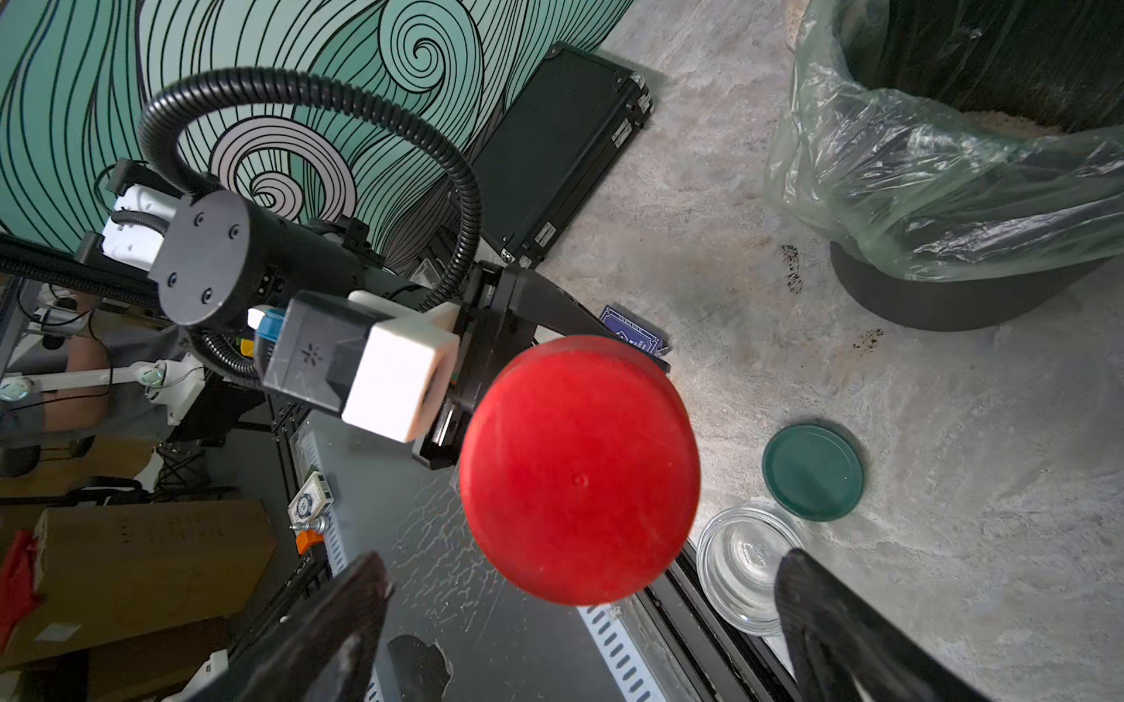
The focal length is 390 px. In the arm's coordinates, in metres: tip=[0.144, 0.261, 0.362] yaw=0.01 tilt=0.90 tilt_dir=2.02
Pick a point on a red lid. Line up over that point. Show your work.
Red lid: pixel (579, 457)
Where the gripper would land: (577, 570)
Error right in the picture: about 0.005 m
Error up in the picture: about 0.025 m
Picture right, in the arm's axes = (cos(yaw), sin(yaw)) = (cos(0.01), sin(0.01)) = (1.000, 0.010)
Picture up, in the arm's axes = (-sin(yaw), cos(yaw)) = (-0.010, 1.000)
Move = error right * picture right + error up * picture up = 0.005 * (1.000, 0.010) + 0.025 * (-0.010, 1.000) = (0.005, 0.025) m
New position = tip + move = (0.144, 0.261) + (0.005, 0.025) = (0.149, 0.286) m
Length of the move = sqrt(0.005^2 + 0.025^2) = 0.025 m
Already lined up (within 0.02 m)? 0.025 >= 0.02, so no
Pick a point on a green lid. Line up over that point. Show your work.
Green lid: pixel (809, 461)
Where the gripper would land: (577, 570)
Error right in the picture: about 0.064 m
Error up in the picture: about 0.043 m
Picture right, in the arm's axes = (cos(yaw), sin(yaw)) = (cos(0.01), sin(0.01)) = (1.000, 0.010)
Picture up, in the arm's axes = (-sin(yaw), cos(yaw)) = (-0.010, 1.000)
Move = error right * picture right + error up * picture up = 0.064 * (1.000, 0.010) + 0.043 * (-0.010, 1.000) = (0.064, 0.044) m
New position = tip + move = (0.144, 0.261) + (0.064, 0.044) = (0.208, 0.305) m
Length of the move = sqrt(0.064^2 + 0.044^2) = 0.078 m
Already lined up (within 0.02 m)? 0.078 >= 0.02, so no
